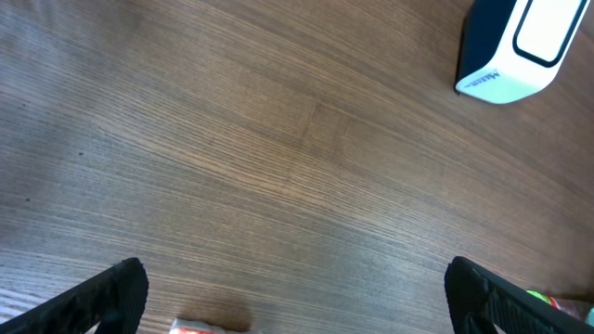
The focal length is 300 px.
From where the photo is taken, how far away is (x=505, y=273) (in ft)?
1.222

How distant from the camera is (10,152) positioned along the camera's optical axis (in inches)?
8.26

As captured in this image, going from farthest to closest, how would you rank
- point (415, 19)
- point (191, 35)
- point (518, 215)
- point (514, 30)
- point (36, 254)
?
point (518, 215) > point (415, 19) > point (514, 30) > point (191, 35) > point (36, 254)

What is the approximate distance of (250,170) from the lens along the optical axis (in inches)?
10.53

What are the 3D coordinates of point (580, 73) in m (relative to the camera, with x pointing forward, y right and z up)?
(0.436, 0.412, 0.138)

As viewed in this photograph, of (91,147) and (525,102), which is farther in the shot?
(525,102)

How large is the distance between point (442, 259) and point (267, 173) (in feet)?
0.735

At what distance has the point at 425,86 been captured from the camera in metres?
0.338

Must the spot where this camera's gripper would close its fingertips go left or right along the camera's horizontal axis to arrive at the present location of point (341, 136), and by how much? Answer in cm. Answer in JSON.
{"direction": "right", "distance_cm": 4.3}

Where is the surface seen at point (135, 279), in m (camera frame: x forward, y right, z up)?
(0.090, -0.049, -0.034)

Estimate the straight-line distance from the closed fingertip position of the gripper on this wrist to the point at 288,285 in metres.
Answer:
0.195

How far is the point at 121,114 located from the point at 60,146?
0.047 m

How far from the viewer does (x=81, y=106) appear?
22.5 cm

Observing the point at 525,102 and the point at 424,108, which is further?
the point at 525,102

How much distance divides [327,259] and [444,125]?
0.666 feet

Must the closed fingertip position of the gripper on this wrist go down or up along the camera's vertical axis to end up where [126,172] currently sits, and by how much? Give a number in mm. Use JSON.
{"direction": "up", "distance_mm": 30}

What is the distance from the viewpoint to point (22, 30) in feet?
0.704

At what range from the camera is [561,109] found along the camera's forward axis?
420 mm

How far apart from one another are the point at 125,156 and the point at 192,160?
1.96 inches

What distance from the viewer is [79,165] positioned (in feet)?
0.733

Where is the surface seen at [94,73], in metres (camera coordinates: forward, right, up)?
(0.229, -0.157, 0.072)

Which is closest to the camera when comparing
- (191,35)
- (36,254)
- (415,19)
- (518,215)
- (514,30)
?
(36,254)

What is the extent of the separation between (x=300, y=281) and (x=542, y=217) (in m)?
0.349

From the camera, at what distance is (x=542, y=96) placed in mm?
407

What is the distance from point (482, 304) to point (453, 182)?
0.990ft

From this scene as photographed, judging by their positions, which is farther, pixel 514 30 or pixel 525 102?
pixel 525 102

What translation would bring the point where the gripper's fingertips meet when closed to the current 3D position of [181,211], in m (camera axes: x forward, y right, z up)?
(0.151, -0.095, -0.003)
